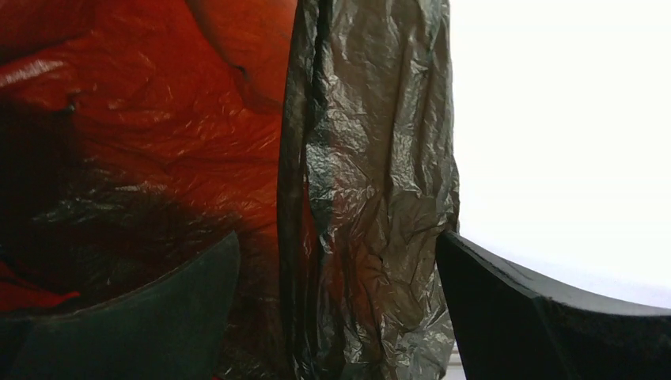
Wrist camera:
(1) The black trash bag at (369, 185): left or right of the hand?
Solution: right
